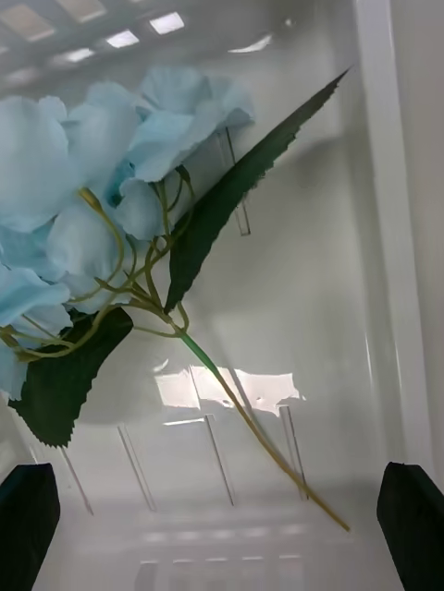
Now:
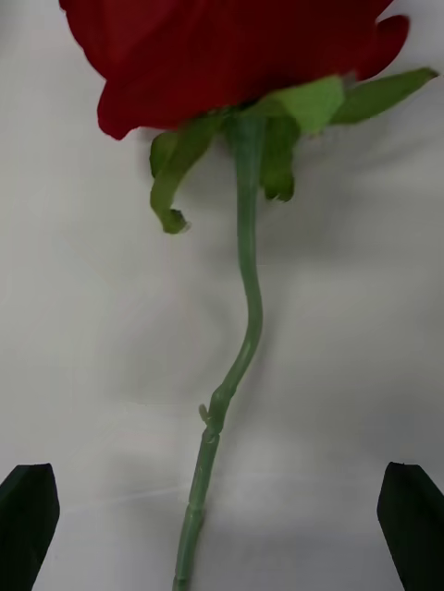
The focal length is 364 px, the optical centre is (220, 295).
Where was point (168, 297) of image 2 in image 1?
out of view
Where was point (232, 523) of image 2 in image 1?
out of view
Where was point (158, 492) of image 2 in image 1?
out of view
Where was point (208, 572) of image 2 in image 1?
out of view
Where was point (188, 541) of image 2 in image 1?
out of view
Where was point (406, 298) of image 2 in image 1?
out of view
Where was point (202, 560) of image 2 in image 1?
out of view
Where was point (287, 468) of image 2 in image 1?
out of view
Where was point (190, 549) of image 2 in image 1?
out of view
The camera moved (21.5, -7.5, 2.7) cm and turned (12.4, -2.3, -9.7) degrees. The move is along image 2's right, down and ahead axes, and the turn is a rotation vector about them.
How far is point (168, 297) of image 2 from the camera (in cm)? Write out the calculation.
In image 1: out of view, so can't triangulate
Depth by eye: about 12.5 cm
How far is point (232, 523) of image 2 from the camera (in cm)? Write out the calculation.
In image 1: out of view, so can't triangulate
Depth by eye: about 12.7 cm
